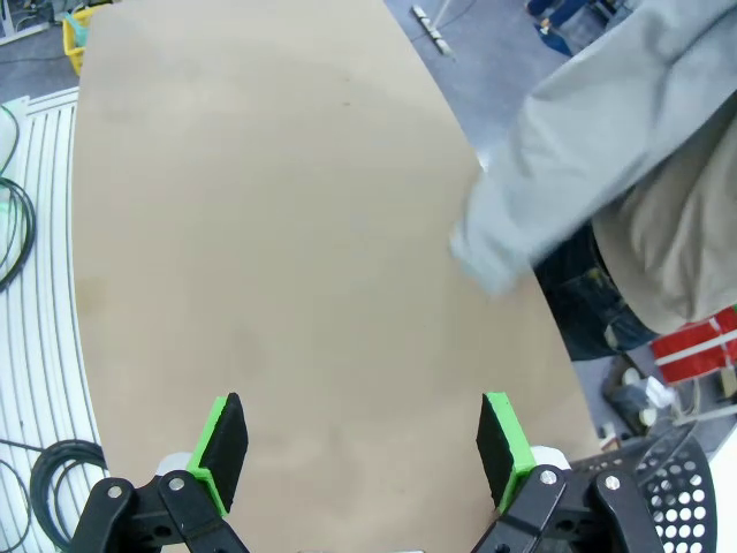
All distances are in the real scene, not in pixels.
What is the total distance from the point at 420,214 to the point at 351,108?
0.655 feet

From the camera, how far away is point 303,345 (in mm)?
450

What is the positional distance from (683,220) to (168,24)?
33.25 inches

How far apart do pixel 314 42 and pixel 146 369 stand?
57.8 centimetres

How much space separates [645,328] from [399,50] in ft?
2.20

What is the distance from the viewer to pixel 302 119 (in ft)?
1.83

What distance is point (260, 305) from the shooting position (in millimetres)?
451

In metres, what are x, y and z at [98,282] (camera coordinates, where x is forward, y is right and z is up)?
(0.400, -0.301, 0.009)

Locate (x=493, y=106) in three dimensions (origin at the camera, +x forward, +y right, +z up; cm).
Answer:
(203.5, 67.1, 99.0)

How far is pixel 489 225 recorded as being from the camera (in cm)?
53.1

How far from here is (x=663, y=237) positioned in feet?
1.57

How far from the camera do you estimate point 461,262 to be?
551 millimetres

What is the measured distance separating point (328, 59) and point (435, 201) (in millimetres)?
307

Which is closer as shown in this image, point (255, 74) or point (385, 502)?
point (385, 502)

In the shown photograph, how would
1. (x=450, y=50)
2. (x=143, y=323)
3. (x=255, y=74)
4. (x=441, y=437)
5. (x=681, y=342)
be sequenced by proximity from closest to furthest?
(x=143, y=323), (x=441, y=437), (x=255, y=74), (x=681, y=342), (x=450, y=50)

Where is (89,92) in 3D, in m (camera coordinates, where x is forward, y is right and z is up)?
(0.471, -0.413, 0.293)

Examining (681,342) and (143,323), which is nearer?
(143,323)

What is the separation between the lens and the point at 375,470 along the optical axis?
0.42 m

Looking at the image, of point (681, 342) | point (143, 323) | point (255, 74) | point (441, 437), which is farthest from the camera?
point (681, 342)

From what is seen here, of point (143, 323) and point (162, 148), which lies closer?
point (143, 323)

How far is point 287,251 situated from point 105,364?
0.24 metres

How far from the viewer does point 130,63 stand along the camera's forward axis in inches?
20.03

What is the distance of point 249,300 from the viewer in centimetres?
44.9
